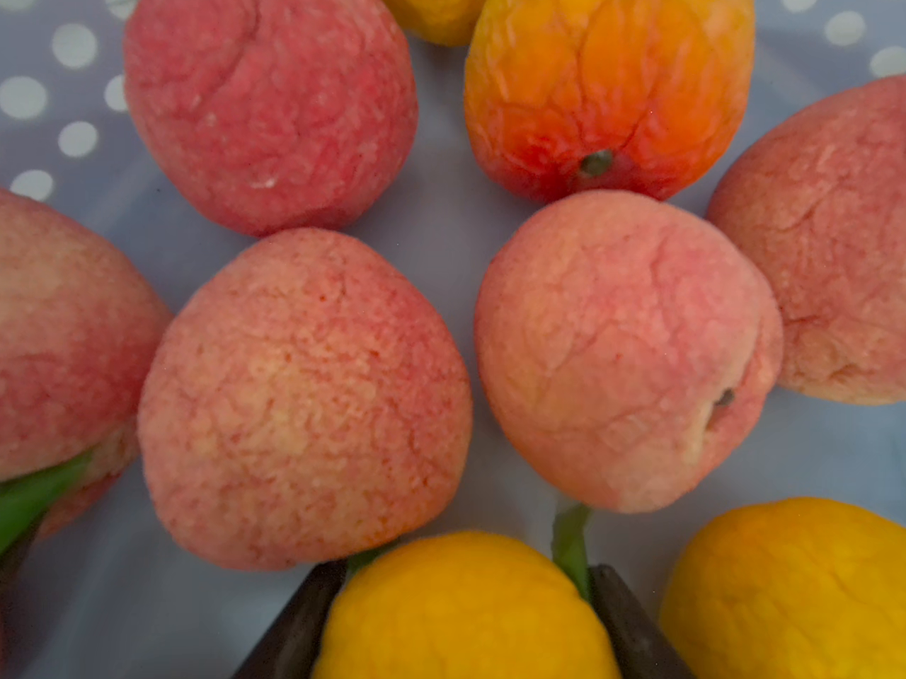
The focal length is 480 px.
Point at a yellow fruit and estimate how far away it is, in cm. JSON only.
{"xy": [452, 654], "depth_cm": 6.5}
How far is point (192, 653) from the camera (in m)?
0.11
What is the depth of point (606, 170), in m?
0.09
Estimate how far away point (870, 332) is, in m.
0.09
